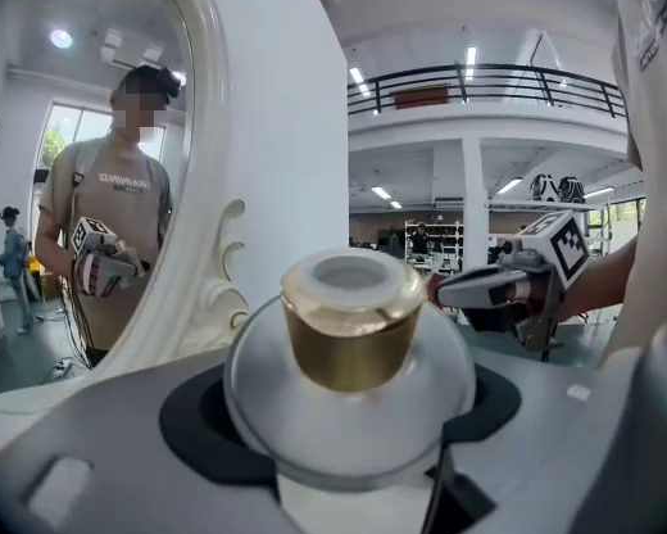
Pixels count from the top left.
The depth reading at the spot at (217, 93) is 0.6ft.
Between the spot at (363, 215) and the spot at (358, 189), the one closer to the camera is the spot at (358, 189).
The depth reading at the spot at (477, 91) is 5.4ft.
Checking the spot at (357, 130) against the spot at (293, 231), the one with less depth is the spot at (293, 231).
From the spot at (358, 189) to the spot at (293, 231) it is 12.8ft.
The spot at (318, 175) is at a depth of 1.8ft.
